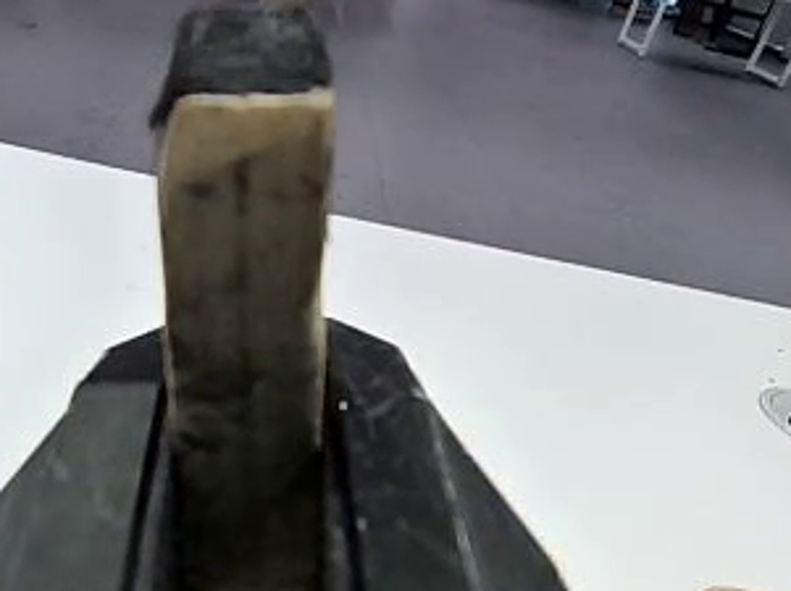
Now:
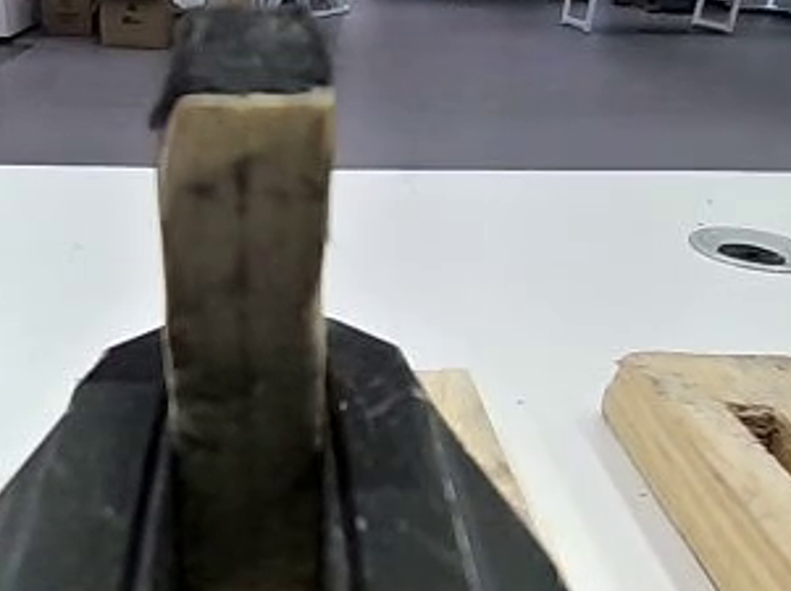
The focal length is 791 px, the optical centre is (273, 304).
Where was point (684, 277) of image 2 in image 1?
[752, 451]
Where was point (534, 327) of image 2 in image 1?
[601, 493]
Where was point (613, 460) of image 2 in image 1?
out of view
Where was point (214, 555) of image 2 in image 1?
on the gripper
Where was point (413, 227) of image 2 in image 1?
[481, 328]
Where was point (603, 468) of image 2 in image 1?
out of view
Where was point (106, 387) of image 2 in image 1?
on the gripper
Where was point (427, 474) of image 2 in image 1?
on the gripper
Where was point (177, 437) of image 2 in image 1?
on the gripper
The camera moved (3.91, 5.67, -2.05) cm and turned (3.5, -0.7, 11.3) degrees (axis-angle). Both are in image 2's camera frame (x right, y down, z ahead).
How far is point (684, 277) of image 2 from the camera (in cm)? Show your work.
Same point in image 1: (752, 451)
Lens distortion: small
Without the rotation = (752, 451) rotated by (-3.5, 0.7, -11.3) degrees = (795, 403)
Disparity in y = 403 - 277 = 126 px
Pixels from centre = 403 - 304 = 99 px
Depth = (focal length * move down - pixels from centre * move ahead) / disparity = (791 * 5.67 - 99 * (-2.05)) / 126 = (4484.97 - (-202.95)) / 126 = 4687.92 / 126 = 37.2 cm
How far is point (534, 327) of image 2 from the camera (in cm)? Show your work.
Same point in image 1: (601, 493)
Lens distortion: small
Without the rotation = (601, 493) rotated by (-3.5, 0.7, -11.3) degrees = (653, 475)
Disparity in y = 475 - 327 = 148 px
Pixels from centre = 475 - 304 = 171 px
Depth = (focal length * move down - pixels from centre * move ahead) / disparity = (791 * 5.67 - 171 * (-2.05)) / 148 = (4484.97 - (-350.55)) / 148 = 4835.52 / 148 = 32.7 cm
